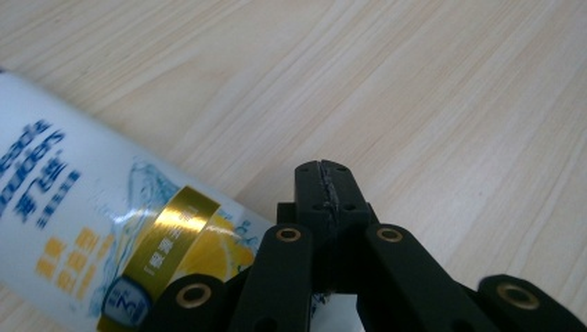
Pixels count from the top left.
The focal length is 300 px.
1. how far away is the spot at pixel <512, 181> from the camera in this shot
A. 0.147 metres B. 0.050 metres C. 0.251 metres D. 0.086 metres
A.
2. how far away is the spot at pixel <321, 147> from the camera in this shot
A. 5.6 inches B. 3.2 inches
A.
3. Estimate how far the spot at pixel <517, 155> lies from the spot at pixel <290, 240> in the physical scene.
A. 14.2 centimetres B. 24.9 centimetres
A.
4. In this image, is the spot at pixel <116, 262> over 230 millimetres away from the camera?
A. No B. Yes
A.
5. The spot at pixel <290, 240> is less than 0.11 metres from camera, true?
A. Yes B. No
A.
